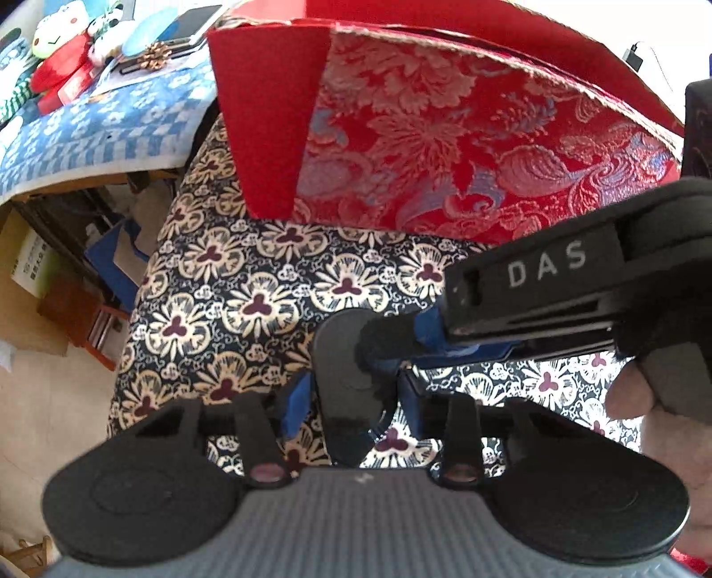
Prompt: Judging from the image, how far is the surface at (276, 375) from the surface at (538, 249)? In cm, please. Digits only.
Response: 13.8

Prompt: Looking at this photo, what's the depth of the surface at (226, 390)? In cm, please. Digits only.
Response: 15.6

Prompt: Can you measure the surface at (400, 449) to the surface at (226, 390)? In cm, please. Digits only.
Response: 9.4

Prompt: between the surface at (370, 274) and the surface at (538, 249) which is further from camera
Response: surface at (370, 274)

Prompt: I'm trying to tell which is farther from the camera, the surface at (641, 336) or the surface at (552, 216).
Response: surface at (552, 216)

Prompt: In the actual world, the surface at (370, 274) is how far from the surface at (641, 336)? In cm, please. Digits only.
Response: 14.7

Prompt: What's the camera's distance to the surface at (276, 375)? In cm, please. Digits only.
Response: 16.3

